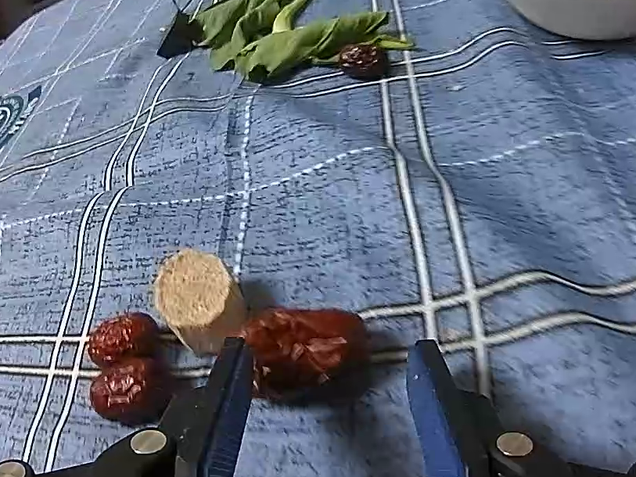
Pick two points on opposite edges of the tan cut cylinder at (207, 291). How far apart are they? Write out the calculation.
Actual size ≈ 2.9 cm
Edge pixels: (169, 327), (231, 270)
Apparent size = √((231 − 169)² + (327 − 270)²) = 84 px
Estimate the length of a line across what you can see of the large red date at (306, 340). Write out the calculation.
Actual size ≈ 2.2 cm
Edge pixels: (300, 309), (315, 384)
Apparent size = √((315 − 300)² + (384 − 309)²) = 76 px
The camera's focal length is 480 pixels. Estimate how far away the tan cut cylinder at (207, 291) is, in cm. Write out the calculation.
Depth = focal length × actual size / apparent size = 480 × 2.9 / 84 = 16.6 cm
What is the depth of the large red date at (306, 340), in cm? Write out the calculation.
Depth = focal length × actual size / apparent size = 480 × 2.2 / 76 = 13.9 cm
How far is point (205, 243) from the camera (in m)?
0.194
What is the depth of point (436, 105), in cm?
21.6
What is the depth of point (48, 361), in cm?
17.6
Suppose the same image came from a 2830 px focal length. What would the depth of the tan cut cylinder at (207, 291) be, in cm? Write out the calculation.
Depth = focal length × actual size / apparent size = 2830 × 2.9 / 84 = 97.7 cm
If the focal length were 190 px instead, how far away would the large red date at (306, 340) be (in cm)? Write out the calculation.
Depth = focal length × actual size / apparent size = 190 × 2.2 / 76 = 5.5 cm
